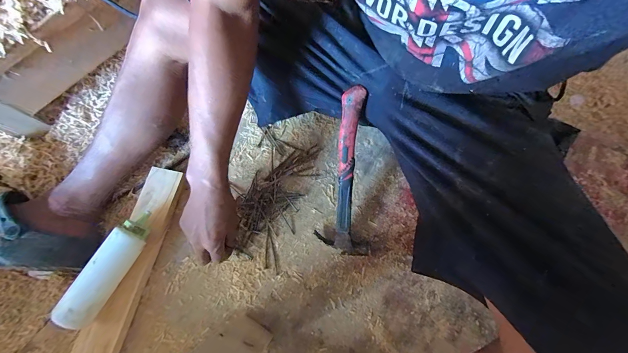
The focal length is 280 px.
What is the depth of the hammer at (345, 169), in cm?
47.7
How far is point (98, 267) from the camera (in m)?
0.416
